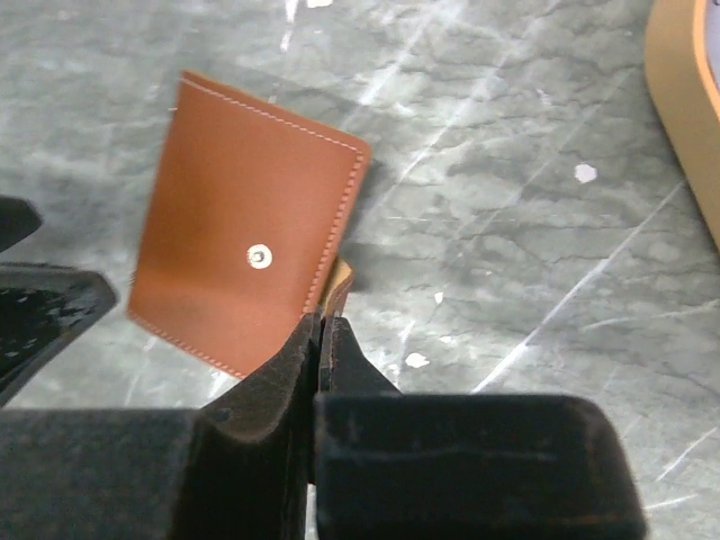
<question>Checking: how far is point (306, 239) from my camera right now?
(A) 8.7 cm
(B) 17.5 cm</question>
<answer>B</answer>
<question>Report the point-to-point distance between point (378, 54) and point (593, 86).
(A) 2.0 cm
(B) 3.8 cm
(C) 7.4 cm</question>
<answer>C</answer>
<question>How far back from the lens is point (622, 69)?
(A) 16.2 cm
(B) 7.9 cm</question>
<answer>A</answer>
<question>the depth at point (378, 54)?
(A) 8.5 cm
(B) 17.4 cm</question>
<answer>B</answer>
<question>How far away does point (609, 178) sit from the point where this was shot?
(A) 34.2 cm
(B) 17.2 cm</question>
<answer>B</answer>
